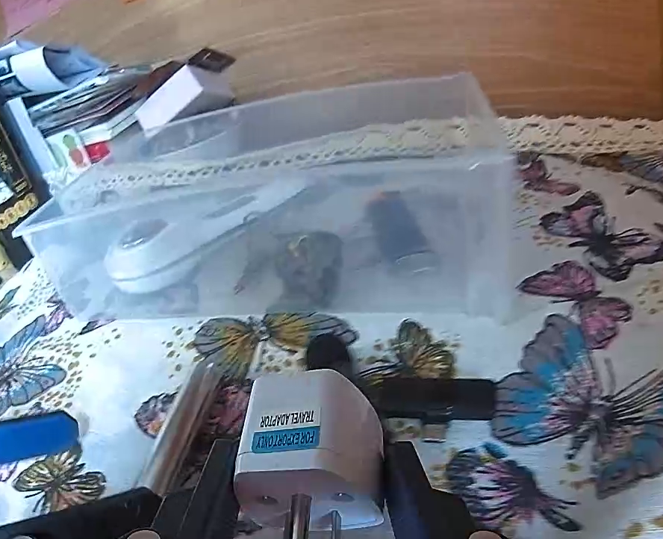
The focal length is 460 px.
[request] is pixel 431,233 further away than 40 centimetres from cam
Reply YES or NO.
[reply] NO
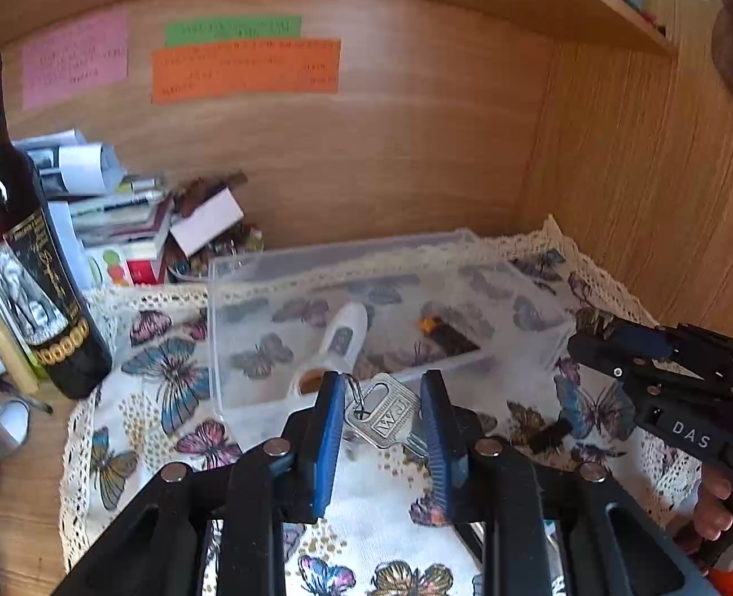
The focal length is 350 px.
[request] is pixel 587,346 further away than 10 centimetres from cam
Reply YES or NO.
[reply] YES
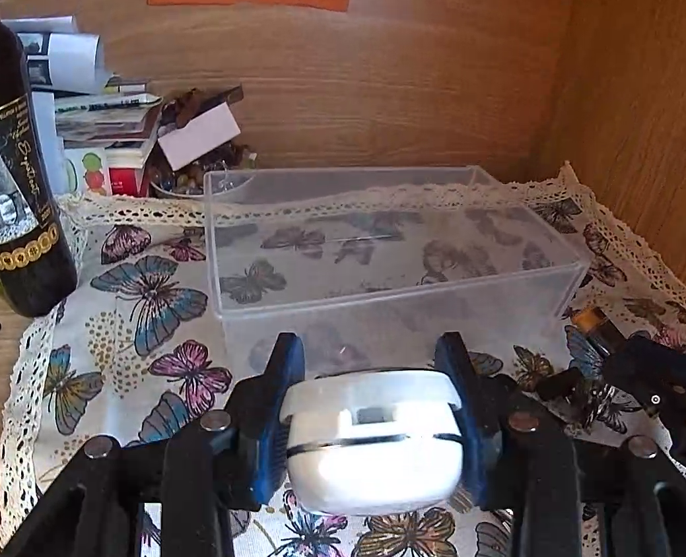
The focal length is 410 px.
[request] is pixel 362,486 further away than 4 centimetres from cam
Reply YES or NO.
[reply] YES
